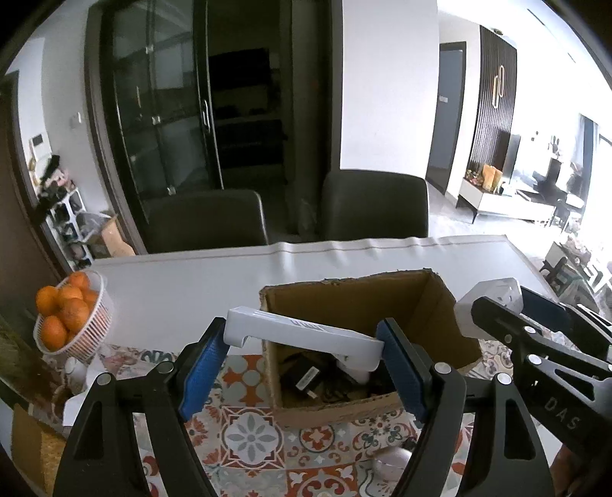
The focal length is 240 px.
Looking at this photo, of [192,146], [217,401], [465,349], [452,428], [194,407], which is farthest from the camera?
[192,146]

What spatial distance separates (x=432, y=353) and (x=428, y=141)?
140.0 cm

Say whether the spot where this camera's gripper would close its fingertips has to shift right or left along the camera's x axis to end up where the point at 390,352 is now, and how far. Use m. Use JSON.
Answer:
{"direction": "right", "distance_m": 0.039}

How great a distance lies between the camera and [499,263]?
1.706 ft

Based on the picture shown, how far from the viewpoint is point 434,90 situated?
96.4 centimetres

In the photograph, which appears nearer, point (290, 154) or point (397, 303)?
point (397, 303)

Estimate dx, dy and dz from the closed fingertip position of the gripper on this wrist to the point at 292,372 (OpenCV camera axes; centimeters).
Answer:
(-1.5, 12.1, 17.0)

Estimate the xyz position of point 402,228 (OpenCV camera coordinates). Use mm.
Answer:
(337, -108, 743)

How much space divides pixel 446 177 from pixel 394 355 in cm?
342.9

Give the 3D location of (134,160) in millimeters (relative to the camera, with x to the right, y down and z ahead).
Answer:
(-1151, -675, 1189)

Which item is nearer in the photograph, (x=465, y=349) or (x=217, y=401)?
(x=465, y=349)

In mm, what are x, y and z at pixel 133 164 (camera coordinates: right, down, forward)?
(-1165, -652, 1205)

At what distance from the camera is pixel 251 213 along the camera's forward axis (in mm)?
595

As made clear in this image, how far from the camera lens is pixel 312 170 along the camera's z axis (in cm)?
149.9

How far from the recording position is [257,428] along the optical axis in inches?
10.58

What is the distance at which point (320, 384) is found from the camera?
11.94 inches

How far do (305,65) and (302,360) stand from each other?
148.3 cm

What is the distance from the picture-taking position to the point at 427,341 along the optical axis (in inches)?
12.09

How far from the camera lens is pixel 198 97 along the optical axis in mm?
1009

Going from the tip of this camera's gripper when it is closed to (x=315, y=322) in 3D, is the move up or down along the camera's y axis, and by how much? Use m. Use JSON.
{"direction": "down", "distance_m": 0.054}

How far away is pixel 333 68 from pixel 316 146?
554 mm

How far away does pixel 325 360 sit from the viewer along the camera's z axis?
32.6 cm

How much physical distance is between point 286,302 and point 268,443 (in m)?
0.207

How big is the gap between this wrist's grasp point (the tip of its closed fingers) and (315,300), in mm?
165

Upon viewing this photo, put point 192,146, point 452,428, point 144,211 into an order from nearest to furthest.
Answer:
point 452,428
point 192,146
point 144,211

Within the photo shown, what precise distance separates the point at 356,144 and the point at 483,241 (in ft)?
2.936

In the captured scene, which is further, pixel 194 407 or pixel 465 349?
pixel 465 349
